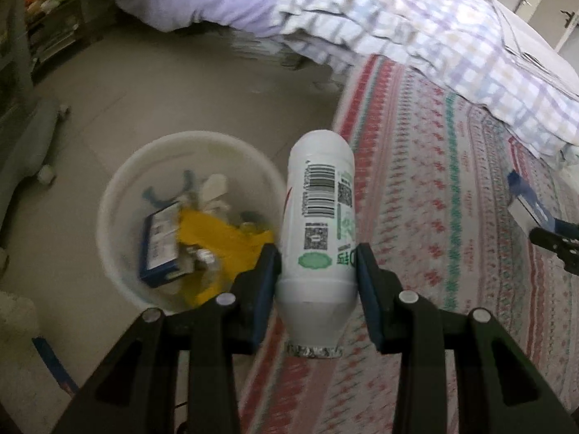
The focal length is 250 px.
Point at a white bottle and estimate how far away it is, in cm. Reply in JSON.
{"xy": [315, 288], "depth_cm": 8.8}
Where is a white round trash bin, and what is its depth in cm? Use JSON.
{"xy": [172, 166], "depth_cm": 24.7}
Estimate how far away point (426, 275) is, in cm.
20.2
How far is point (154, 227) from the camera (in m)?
0.233
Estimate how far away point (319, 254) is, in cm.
9.5
